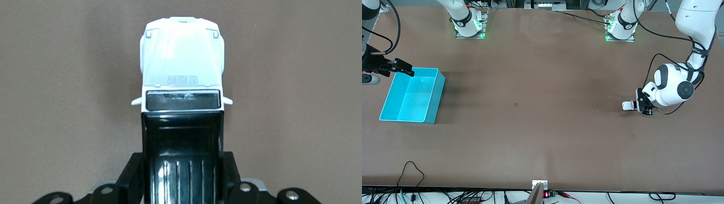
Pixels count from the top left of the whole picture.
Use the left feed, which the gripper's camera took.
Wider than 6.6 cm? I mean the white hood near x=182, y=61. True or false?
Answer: false
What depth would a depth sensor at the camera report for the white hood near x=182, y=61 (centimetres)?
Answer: 14.9
